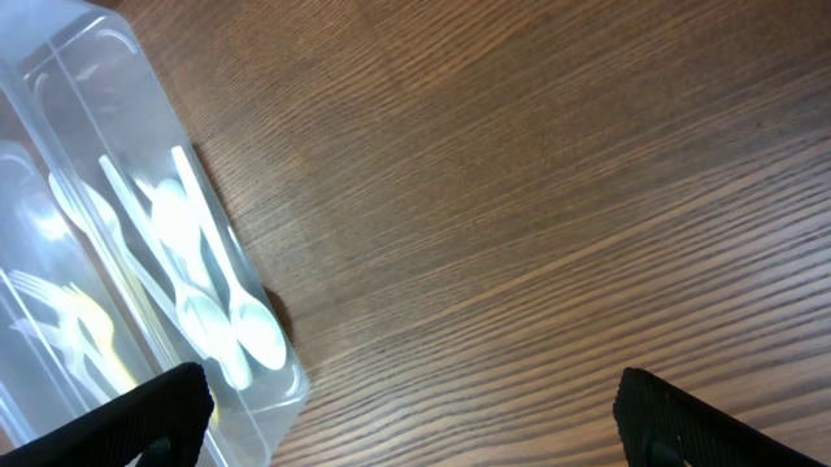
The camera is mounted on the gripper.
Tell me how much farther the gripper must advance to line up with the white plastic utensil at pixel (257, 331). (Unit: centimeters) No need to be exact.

17 centimetres

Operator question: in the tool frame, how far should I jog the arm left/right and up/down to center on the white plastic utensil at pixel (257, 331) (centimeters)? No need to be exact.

left: 11 centimetres, down: 12 centimetres

